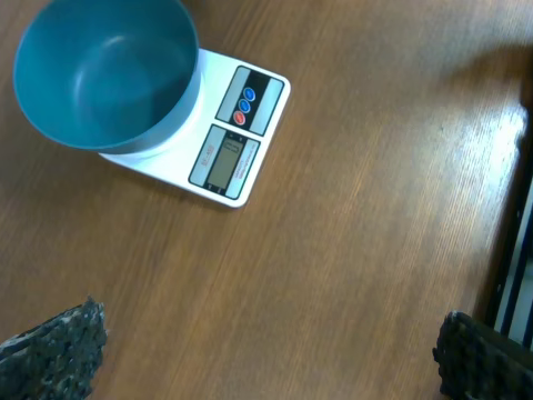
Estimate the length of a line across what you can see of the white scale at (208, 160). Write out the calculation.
Actual size ~ 15.2 cm
Edge pixels: (172, 183), (223, 55)
Size in the image = sqrt((223 - 172)**2 + (183 - 55)**2) = 138 px
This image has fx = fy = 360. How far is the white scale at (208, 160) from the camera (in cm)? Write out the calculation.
Distance from the camera = focal length * actual size / size in the image = 360 * 15.2 / 138 = 39.7 cm
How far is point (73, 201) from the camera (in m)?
0.398
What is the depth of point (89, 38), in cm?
36.8
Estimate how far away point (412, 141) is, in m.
0.386
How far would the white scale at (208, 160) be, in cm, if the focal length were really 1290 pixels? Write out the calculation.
Distance from the camera = focal length * actual size / size in the image = 1290 * 15.2 / 138 = 142.1 cm
